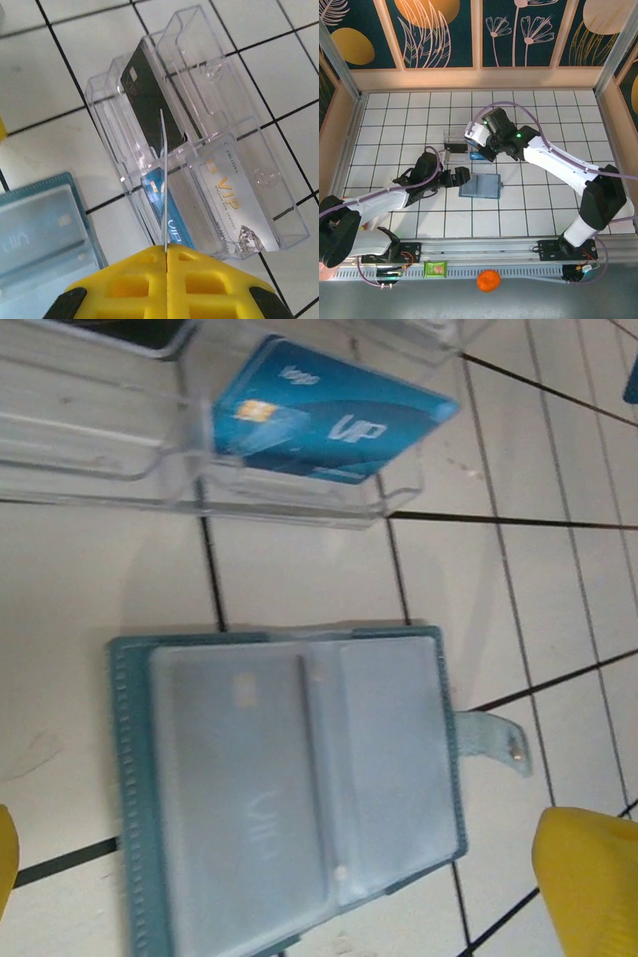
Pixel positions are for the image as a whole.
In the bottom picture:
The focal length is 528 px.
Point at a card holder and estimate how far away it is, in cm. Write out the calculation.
Pixel: (288, 784)
Edges: (315, 631), (327, 918)
Apparent size = √((327 − 315)² + (918 − 631)²) = 287 px
True size ≈ 10.0 cm
Distance = focal length × true size / apparent size = 528 × 10.0 / 287 = 18.4 cm
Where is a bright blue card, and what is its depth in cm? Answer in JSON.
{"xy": [328, 420], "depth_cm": 17.2}
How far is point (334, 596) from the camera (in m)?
0.213
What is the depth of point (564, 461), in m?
0.374
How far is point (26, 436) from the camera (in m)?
0.147
